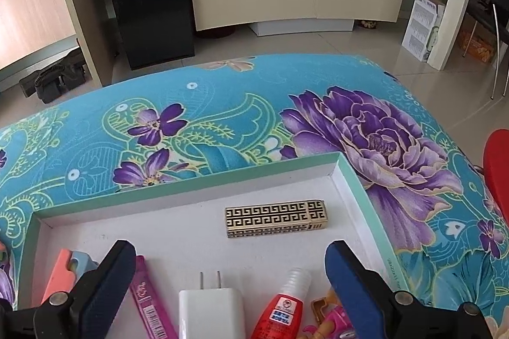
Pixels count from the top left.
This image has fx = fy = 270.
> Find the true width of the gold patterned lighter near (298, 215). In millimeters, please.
24mm.
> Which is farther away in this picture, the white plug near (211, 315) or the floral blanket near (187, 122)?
The floral blanket.
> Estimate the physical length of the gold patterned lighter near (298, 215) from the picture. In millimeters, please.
80mm.
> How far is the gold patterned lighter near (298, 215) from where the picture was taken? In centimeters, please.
20.1cm.
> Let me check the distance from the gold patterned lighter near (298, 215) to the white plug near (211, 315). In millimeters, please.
100mm.
